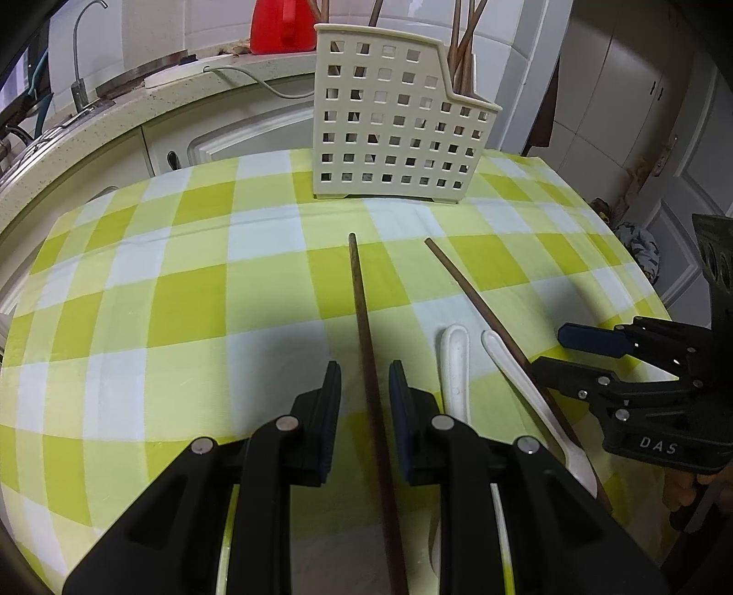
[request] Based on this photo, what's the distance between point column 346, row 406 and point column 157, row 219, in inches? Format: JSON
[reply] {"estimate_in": 9.0}
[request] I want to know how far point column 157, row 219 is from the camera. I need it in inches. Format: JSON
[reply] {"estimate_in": 7.8}
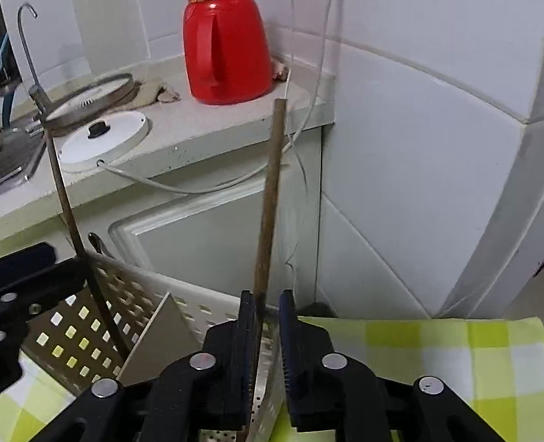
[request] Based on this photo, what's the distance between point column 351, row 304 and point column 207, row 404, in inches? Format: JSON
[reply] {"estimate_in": 24.7}
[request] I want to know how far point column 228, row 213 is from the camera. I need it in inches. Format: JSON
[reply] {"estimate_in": 20.9}
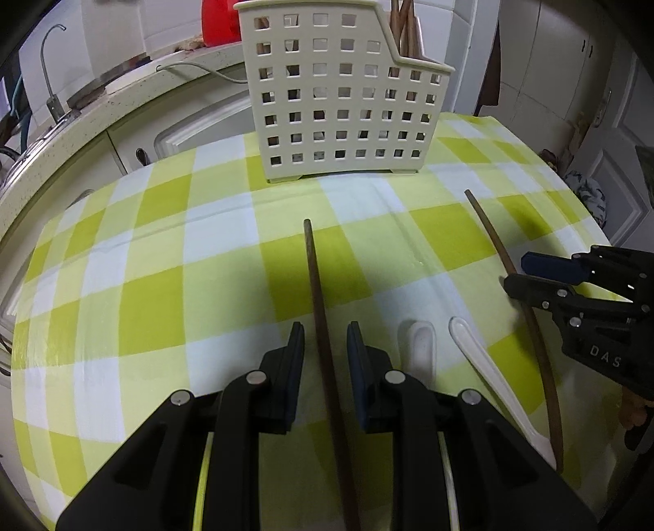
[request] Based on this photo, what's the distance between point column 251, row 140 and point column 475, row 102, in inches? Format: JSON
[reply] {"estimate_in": 22.1}
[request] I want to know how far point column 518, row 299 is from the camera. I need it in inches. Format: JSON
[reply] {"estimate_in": 5.3}
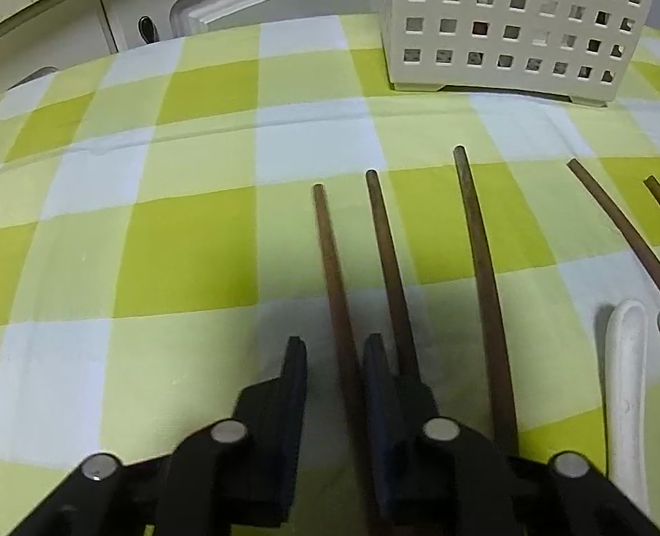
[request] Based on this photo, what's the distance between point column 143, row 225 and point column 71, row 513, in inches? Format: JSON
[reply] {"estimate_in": 5.2}
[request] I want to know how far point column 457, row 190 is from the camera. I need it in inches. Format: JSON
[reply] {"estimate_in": 6.8}
